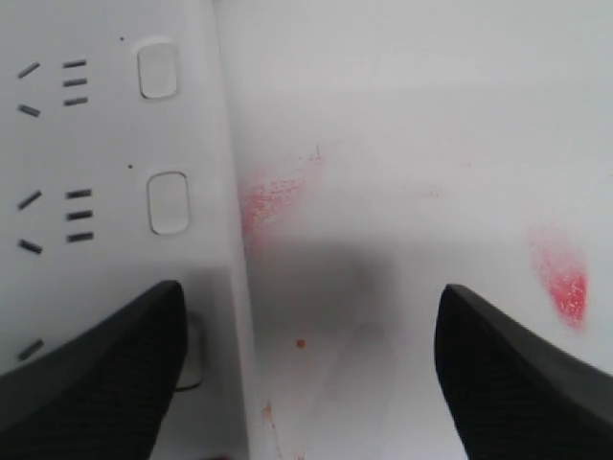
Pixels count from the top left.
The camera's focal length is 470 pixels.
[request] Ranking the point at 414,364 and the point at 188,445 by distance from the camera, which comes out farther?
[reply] point at 414,364
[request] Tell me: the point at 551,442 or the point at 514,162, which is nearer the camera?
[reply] point at 551,442
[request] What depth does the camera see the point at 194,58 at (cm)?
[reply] 14.8
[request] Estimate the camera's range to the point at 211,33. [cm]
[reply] 15.8
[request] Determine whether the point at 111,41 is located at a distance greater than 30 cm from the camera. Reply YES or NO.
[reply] NO
